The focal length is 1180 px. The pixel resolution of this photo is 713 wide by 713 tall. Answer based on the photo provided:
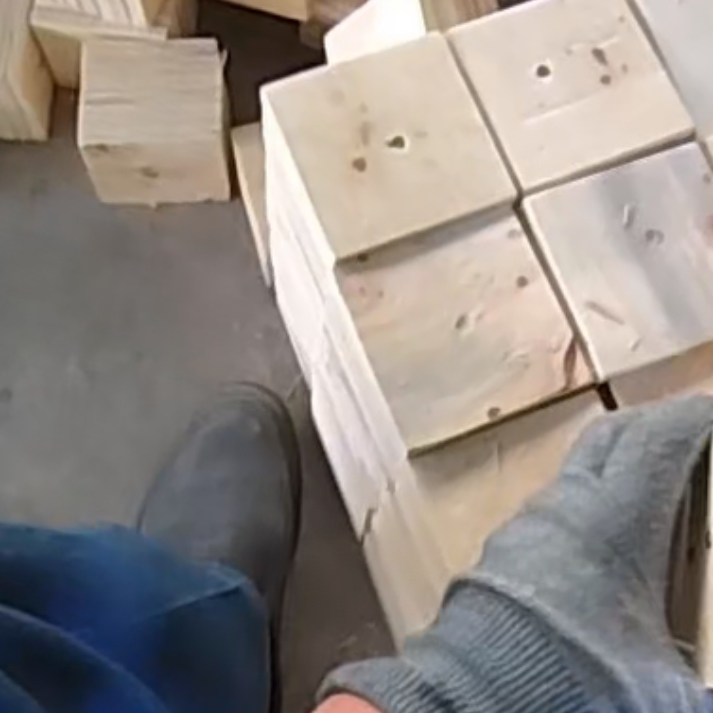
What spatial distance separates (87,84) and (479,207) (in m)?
0.37

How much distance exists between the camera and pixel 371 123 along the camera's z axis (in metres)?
0.54

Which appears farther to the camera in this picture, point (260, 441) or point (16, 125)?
point (16, 125)

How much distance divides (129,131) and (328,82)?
0.28 m

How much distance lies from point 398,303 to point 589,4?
18.2 cm

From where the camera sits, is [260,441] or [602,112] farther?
[260,441]

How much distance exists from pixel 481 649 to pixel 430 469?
12.2 centimetres

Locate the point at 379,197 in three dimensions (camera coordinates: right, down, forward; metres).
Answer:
(0.010, -0.071, 0.526)

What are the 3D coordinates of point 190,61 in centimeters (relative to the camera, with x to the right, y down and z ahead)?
(-11.2, -19.9, 79.4)

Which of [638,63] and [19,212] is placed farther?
[19,212]

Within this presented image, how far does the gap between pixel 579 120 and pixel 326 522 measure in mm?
350

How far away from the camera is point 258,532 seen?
727 millimetres

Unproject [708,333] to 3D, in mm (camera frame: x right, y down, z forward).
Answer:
(157, -10, 517)

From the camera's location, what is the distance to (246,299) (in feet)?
2.75

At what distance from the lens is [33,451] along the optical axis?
2.666 feet

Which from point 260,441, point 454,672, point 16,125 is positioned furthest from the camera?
point 16,125

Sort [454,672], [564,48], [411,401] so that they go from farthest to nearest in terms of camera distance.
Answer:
[564,48] → [411,401] → [454,672]

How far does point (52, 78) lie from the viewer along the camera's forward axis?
86.4 cm

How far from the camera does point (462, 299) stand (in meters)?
0.52

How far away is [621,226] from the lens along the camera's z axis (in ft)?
1.74

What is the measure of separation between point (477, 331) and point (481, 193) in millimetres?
66

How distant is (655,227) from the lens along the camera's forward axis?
0.53m

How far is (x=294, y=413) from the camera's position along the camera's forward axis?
0.80m
